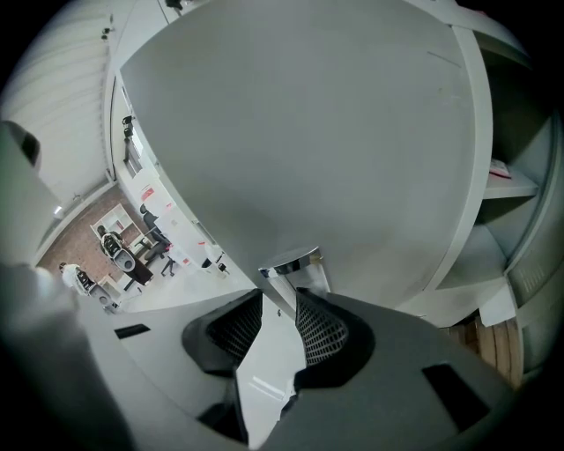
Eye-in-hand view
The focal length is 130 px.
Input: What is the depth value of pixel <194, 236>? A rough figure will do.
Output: About 120 cm.
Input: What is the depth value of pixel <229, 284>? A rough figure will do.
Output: About 118 cm.
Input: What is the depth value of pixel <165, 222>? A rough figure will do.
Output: About 106 cm.
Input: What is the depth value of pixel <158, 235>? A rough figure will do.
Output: About 169 cm.
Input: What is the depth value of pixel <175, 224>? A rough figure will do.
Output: About 111 cm.
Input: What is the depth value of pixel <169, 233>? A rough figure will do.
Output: About 109 cm.
